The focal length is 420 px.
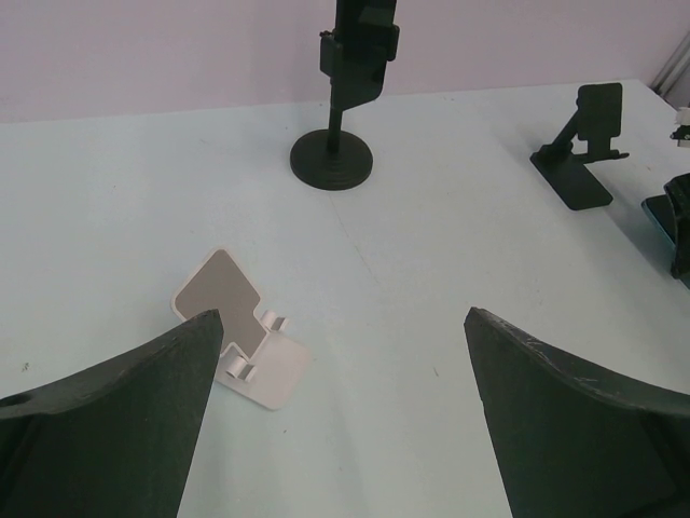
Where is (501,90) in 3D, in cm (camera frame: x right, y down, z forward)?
(27.1, -30.4, 74.0)

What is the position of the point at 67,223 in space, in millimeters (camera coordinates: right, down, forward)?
(-321, -44, 476)

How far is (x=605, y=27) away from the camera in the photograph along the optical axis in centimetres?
70.4

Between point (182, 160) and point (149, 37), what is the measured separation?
0.513 ft

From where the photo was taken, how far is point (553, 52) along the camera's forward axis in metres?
0.715

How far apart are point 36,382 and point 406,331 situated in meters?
0.345

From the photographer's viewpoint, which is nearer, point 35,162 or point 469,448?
point 469,448

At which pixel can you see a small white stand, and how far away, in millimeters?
(237, 324), 344 millimeters

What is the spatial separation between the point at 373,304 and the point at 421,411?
119 millimetres

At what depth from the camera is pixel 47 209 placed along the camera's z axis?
1.596ft

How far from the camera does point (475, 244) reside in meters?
0.518

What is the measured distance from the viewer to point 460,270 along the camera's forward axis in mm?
491

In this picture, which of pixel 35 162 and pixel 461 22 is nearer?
pixel 35 162

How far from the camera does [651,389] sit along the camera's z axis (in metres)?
0.078

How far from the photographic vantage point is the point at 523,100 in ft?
2.385

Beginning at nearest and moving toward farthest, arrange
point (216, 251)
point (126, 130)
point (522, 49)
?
1. point (216, 251)
2. point (126, 130)
3. point (522, 49)

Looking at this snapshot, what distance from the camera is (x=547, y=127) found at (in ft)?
2.243

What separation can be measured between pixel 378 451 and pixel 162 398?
0.984 ft
